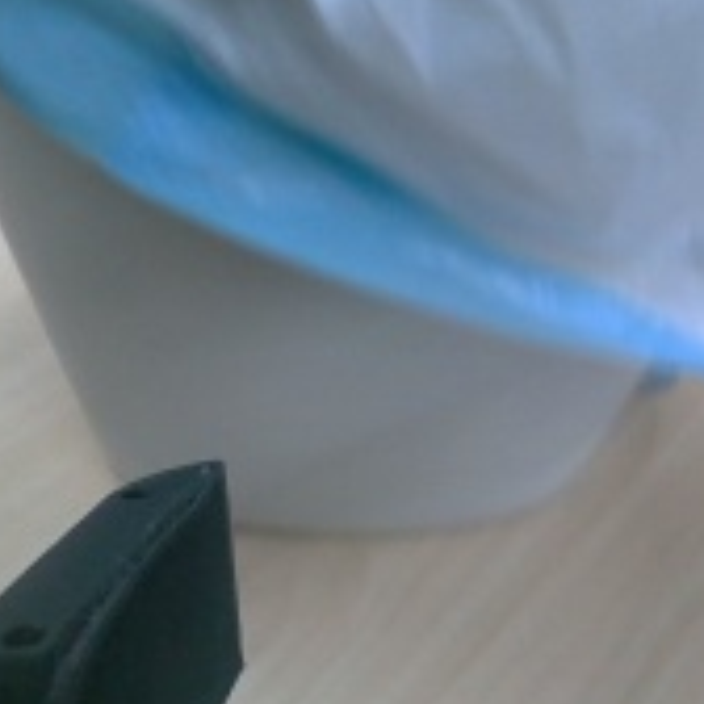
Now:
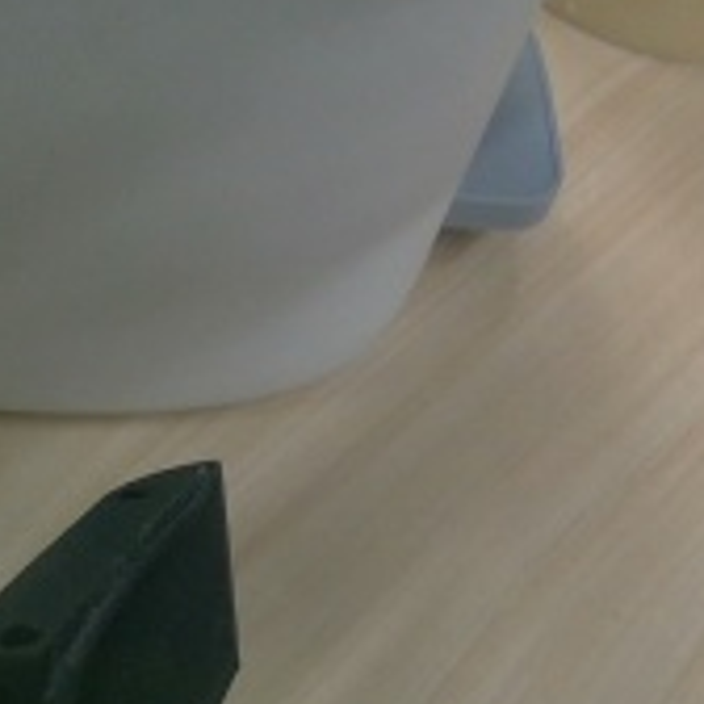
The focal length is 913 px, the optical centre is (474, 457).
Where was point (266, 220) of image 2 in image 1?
[527, 430]
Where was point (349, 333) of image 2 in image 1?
[560, 473]
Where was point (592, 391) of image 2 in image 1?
out of view
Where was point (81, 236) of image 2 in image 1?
[433, 448]
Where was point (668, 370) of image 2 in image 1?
out of view
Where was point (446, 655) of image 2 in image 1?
[630, 672]
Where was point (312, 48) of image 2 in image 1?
[564, 358]
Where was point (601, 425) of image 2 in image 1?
out of view
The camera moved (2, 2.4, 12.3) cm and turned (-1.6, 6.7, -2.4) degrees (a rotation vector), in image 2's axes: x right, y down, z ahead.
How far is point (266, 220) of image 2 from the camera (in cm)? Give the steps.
In image 1: (527, 430)
Lens distortion: small
Corrected for the turn = (527, 430) rotated by (1.6, -6.7, 2.4) degrees = (422, 404)
Shift in y = 404 − 220 = 184 px
Pixels from centre = 404 − 457 = -53 px
Depth = (focal length × move down − pixels from centre × move ahead) / shift = (913 × 2.4 − (-53) × 12.3) / 184 = (2191.2 − (-651.9)) / 184 = 2843.1 / 184 = 15.5 cm
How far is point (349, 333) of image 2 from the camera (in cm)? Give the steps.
In image 1: (560, 473)
Lens distortion: small
Corrected for the turn = (560, 473) rotated by (1.6, -6.7, 2.4) degrees = (453, 449)
Shift in y = 449 − 333 = 116 px
Pixels from centre = 449 − 457 = -8 px
Depth = (focal length × move down − pixels from centre × move ahead) / shift = (913 × 2.4 − (-8) × 12.3) / 116 = (2191.2 − (-98.4)) / 116 = 2289.6 / 116 = 19.7 cm
